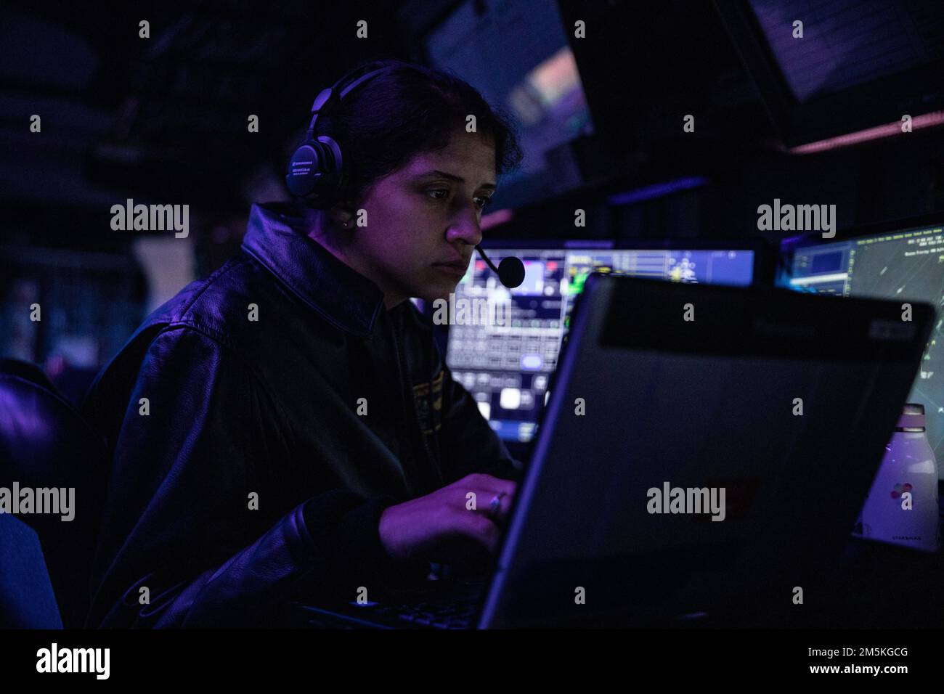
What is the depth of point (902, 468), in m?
0.993
